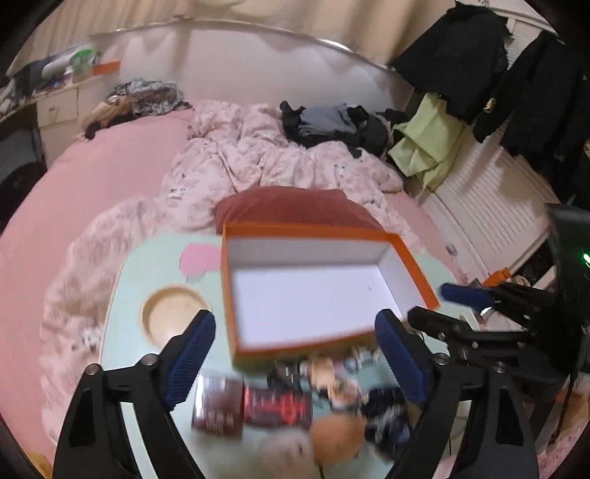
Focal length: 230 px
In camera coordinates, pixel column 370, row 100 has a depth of 44.3 in.
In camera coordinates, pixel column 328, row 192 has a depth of 16.5 in.
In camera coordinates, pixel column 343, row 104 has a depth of 41.4 in.
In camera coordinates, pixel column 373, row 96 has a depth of 43.7 in.
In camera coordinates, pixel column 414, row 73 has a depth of 31.1 in.
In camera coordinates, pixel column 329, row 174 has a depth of 26.6 in.
